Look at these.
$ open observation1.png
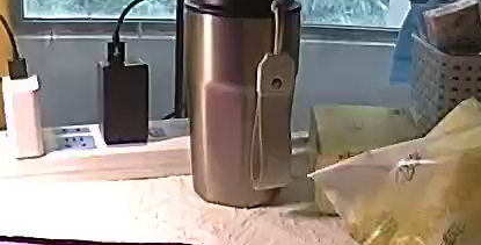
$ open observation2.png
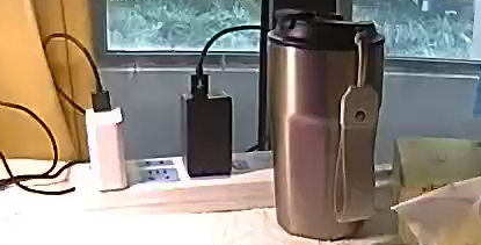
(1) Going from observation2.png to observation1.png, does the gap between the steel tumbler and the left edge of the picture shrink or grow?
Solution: shrink
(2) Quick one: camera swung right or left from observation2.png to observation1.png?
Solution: right
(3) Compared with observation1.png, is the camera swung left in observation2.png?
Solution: yes
